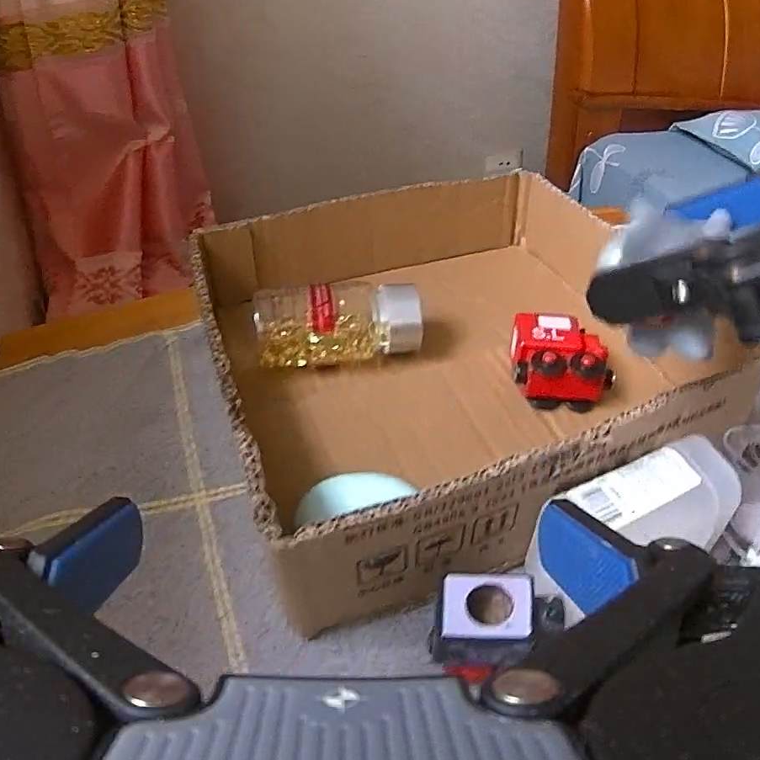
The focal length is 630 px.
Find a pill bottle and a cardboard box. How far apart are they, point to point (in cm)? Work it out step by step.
Pill bottle: at (345, 321), depth ≈ 34.4 cm
Cardboard box: at (443, 420), depth ≈ 32.2 cm
Offset in the image plane ≈ 7.3 cm
Depth offset = 34.4 − 32.2 = 2.2 cm
Straight-line distance = √(offset in the image plane² + depth offset²) = √(7.3² + 2.2²) = 7.6 cm
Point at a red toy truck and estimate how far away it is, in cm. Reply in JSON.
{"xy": [560, 363], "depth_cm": 31.0}
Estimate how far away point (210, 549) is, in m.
0.28
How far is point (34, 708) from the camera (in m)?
0.05
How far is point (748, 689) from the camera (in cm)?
4.8
